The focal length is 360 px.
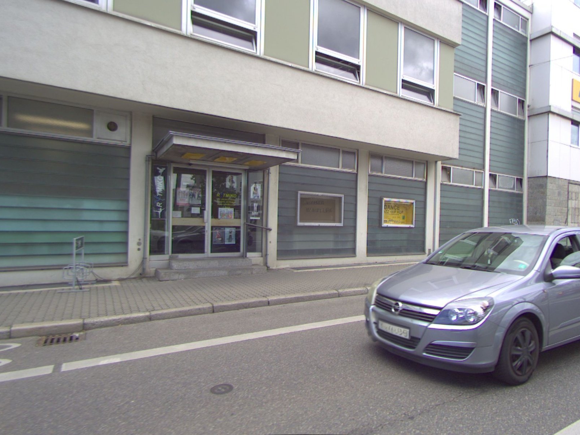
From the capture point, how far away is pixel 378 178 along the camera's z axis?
40.0 feet

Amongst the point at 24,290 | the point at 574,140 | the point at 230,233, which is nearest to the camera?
the point at 24,290

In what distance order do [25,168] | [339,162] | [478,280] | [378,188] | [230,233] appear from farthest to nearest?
[378,188], [339,162], [230,233], [25,168], [478,280]

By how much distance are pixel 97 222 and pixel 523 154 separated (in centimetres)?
1805

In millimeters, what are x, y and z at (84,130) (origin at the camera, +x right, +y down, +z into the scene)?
(-4418, -1800, 7952)

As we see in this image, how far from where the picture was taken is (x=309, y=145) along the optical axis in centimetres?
1137

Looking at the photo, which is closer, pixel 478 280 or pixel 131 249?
pixel 478 280

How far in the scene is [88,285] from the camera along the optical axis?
24.0ft

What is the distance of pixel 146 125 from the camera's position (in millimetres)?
8574

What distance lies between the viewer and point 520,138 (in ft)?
54.9

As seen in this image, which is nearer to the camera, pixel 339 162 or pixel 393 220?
pixel 339 162

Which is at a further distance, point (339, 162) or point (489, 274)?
point (339, 162)

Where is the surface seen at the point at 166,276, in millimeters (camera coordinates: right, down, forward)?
(-2777, 1283, 8190)

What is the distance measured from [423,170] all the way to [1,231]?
12501mm

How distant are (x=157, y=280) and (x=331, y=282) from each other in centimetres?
387

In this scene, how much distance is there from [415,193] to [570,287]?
9.78 meters

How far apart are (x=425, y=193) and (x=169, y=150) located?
31.4 ft

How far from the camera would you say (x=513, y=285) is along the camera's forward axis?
11.5 ft

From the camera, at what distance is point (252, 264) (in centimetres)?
967

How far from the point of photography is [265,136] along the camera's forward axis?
10038 millimetres

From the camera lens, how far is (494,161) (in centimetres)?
1576

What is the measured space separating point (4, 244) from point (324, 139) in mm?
7958

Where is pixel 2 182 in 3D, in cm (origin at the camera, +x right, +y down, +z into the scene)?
(-566, -66, 738)
